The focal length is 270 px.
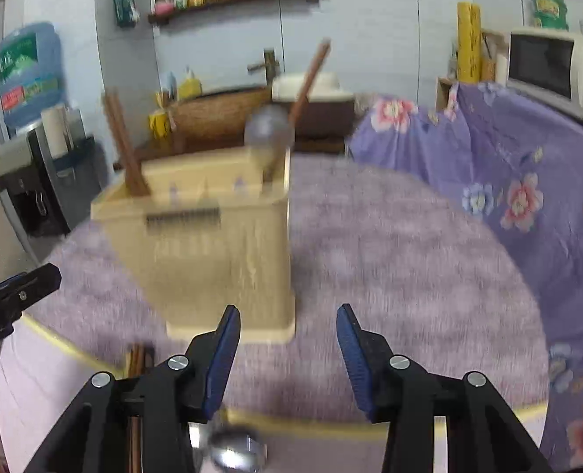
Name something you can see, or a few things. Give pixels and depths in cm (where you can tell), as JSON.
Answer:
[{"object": "purple floral cloth", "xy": [530, 188]}, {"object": "beige utensil holder", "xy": [208, 248], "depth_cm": 17.1}, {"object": "round purple mat", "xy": [397, 275], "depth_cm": 29.5}, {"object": "microwave", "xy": [561, 64]}, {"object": "metal spoon", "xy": [236, 453], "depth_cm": 14.1}, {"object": "wooden-handled ladle", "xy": [283, 122], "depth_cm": 18.7}]

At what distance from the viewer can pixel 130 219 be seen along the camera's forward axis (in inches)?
6.12

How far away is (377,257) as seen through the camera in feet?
1.060

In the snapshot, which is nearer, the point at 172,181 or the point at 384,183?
the point at 172,181

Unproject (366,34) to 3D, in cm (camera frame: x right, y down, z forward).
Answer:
(31.5, -85.2, 87.1)

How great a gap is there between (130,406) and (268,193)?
0.123m

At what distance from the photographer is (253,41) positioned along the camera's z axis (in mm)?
921

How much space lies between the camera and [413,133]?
654 millimetres

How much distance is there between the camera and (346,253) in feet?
1.095

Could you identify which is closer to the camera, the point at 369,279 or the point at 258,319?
the point at 258,319

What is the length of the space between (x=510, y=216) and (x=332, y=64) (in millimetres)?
900

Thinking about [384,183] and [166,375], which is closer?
[166,375]

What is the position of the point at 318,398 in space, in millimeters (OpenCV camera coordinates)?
(23, 133, 193)

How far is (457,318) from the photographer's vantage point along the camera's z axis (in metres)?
0.233

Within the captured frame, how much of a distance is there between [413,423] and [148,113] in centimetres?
128.0

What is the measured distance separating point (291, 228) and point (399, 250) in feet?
0.500

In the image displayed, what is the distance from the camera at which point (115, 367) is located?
0.692 ft

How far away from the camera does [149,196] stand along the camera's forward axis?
0.212m
